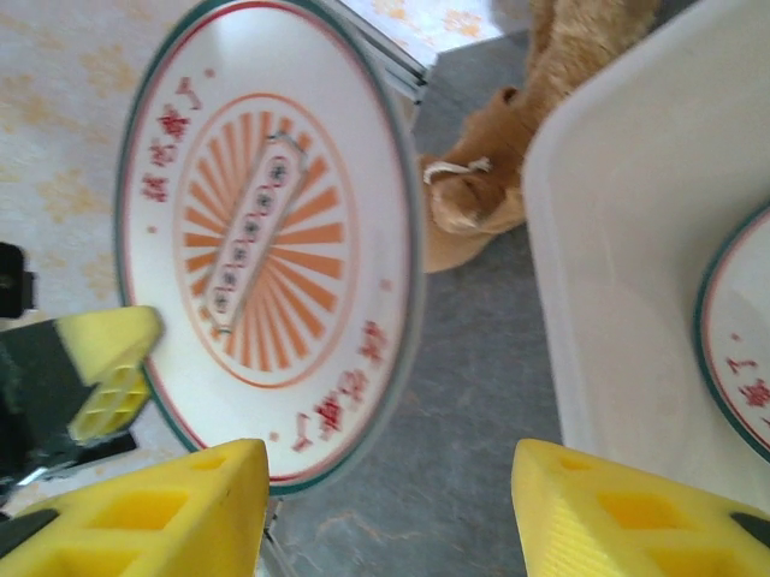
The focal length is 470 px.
From the jaws, the white bin @ x=645, y=168 is off to the right as seen in the photo.
Taking the white bin @ x=645, y=168 as reference, the plate @ x=268, y=213 appears on the left side in the photo.
toward the white bin @ x=645, y=168, the camera-relative depth direction for the plate @ x=268, y=213: farther
Gripper direction (vertical, image) to get closer to the white bin @ x=645, y=168: up.
